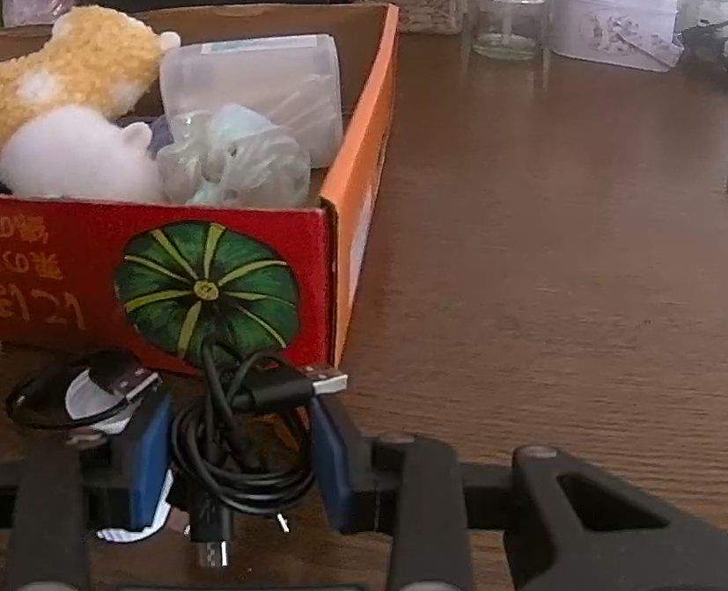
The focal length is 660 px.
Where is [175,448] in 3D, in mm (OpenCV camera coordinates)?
(-37, 31, 126)

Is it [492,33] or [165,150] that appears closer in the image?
[165,150]

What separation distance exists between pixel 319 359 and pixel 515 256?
0.379ft

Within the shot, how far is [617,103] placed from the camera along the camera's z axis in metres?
0.424

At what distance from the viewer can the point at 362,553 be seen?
0.173 metres

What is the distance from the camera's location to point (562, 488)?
87 millimetres

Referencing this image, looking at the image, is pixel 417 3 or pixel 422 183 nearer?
pixel 422 183

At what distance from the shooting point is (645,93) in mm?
443

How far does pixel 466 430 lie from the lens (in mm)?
207

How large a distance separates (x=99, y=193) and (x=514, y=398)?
0.176m

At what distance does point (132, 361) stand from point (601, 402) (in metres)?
0.159

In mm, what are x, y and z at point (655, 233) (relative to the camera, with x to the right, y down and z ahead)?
(144, -28, 297)

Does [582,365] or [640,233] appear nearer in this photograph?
[582,365]

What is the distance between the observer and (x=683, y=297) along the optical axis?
0.259 metres

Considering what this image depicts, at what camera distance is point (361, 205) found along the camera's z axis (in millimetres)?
228

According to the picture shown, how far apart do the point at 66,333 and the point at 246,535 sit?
0.100 m

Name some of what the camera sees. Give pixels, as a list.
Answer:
- bundled black cable [240,463]

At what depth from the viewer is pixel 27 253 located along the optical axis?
0.631 ft
